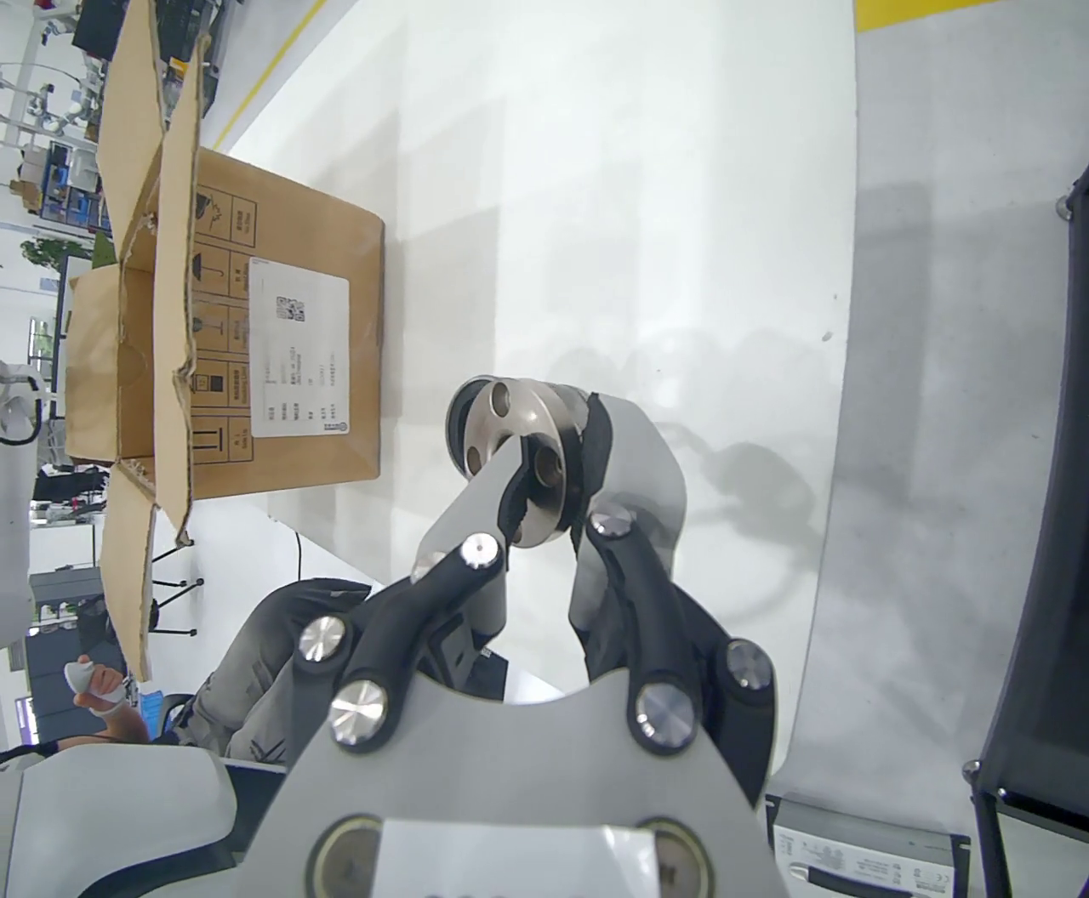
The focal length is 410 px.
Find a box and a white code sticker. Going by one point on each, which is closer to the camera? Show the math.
Box: pixel (240, 300), depth: about 27.6 cm
White code sticker: pixel (300, 375), depth: about 31.0 cm
Depths: 27.6 < 31.0
Answer: box
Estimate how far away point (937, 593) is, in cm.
14.0
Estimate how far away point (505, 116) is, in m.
0.264
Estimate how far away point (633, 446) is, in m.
0.102
